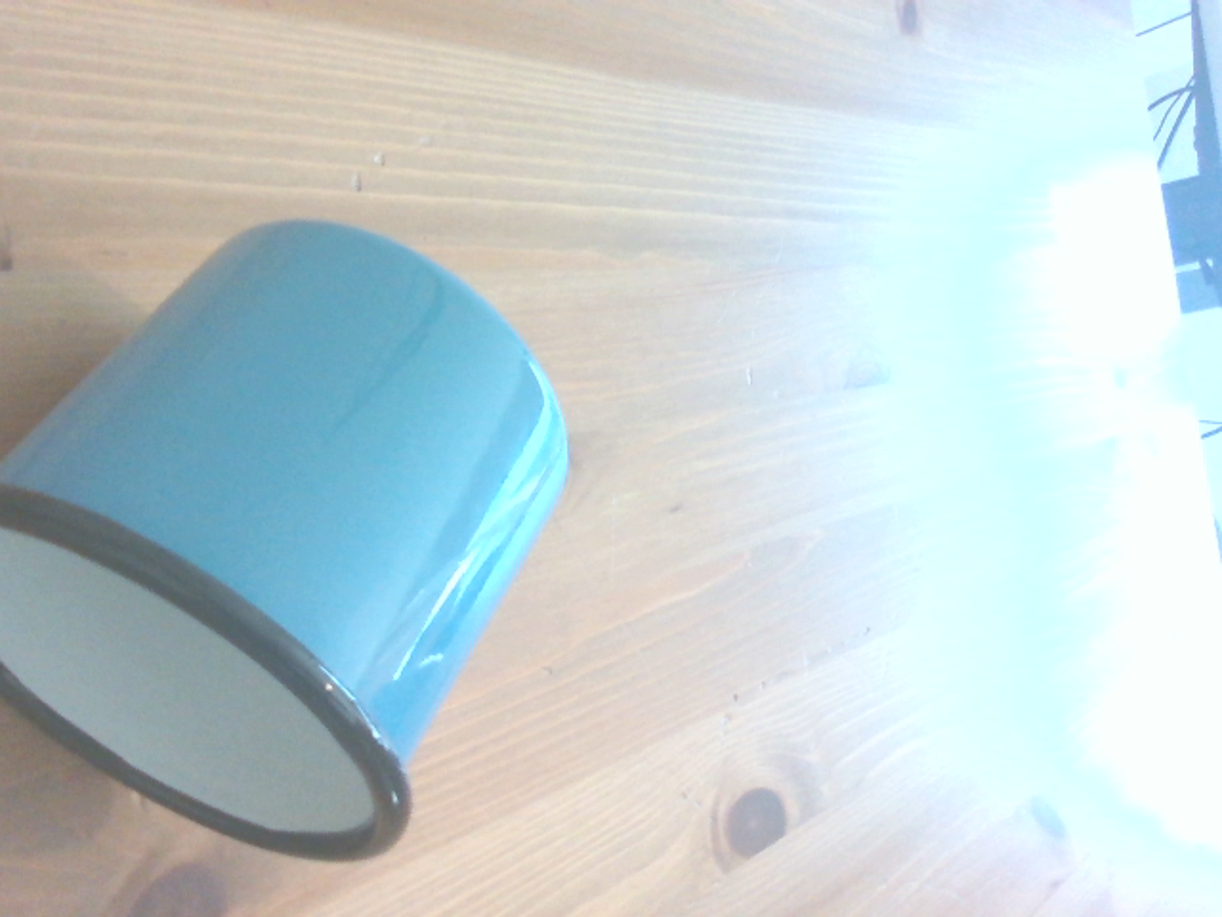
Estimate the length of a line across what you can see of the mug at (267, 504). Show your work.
Physical size ~ 11.2 cm
Edges: (136, 788), (391, 240)
Apparent size = sqrt((391 - 136)**2 + (788 - 240)**2) = 604 px
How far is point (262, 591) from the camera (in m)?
0.156
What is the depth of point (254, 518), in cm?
16.0
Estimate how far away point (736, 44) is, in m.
0.403
